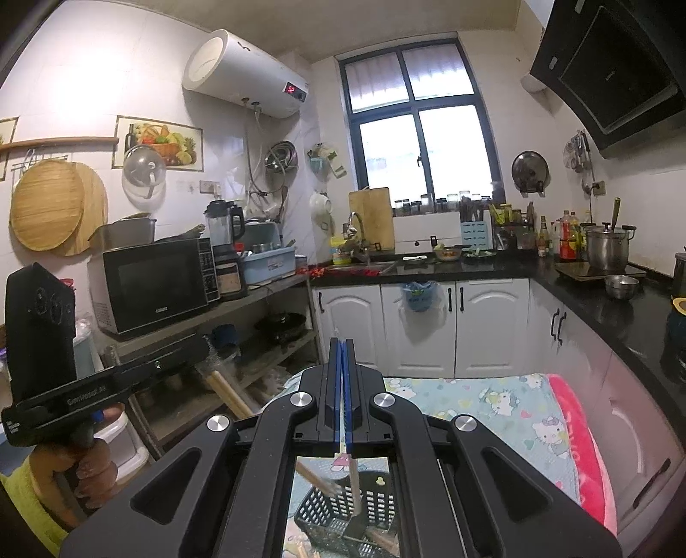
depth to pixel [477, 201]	162.0 cm
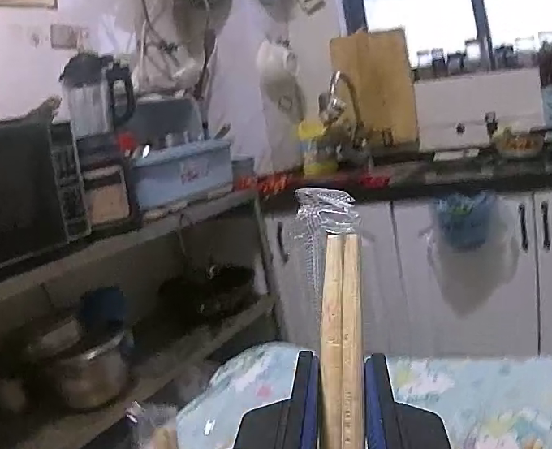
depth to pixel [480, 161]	152.7 cm
